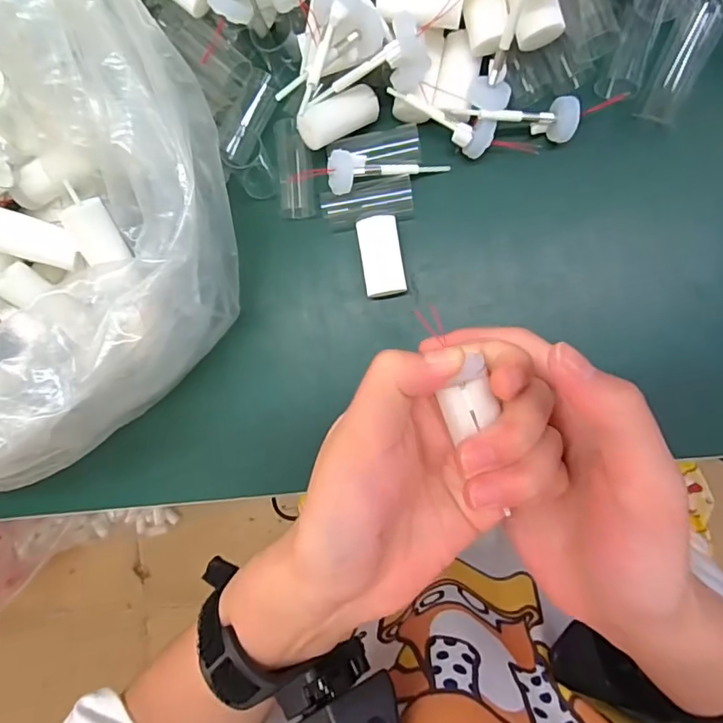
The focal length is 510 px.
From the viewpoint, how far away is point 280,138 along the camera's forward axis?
0.274 metres

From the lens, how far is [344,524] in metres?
0.172

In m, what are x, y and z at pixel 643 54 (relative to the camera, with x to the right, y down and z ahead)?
(0.137, -0.149, 0.251)

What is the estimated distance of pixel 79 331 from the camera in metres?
0.208

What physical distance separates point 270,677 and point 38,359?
0.167 m

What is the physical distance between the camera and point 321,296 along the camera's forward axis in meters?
0.291

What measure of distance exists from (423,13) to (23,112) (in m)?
0.184

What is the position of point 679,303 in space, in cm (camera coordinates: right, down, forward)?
(16.5, -3.0, 27.3)

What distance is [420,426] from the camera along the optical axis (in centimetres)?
19.6

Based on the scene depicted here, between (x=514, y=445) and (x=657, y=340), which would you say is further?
(x=657, y=340)

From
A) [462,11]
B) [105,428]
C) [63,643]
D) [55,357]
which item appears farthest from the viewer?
[63,643]

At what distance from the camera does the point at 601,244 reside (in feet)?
0.884

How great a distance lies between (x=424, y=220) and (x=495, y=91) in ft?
0.230

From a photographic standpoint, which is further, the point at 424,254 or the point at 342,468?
the point at 424,254

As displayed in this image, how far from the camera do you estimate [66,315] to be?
206 millimetres

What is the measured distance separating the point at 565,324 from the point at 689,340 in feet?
0.221

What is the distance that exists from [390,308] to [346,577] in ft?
0.493

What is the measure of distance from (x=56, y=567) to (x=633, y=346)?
1247 mm

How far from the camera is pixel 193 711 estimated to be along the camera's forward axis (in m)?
0.274

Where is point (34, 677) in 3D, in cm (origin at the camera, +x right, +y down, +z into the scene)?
(-82.0, 79.3, 128.0)

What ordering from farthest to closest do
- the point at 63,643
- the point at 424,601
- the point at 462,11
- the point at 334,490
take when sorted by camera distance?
1. the point at 63,643
2. the point at 424,601
3. the point at 462,11
4. the point at 334,490

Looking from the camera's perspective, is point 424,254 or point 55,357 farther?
point 424,254

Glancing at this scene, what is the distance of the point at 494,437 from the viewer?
17.8 centimetres
